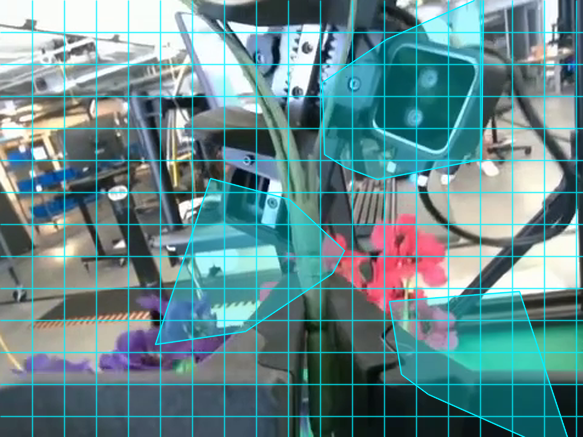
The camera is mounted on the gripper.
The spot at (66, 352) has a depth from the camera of 2.53 m.
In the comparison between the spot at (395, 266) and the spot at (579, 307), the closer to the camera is the spot at (395, 266).
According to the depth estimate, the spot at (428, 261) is 0.22 m from the camera.
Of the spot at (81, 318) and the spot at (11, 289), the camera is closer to the spot at (81, 318).
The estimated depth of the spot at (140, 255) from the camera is 2.41 m.
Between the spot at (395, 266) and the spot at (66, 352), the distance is 2.91 m.
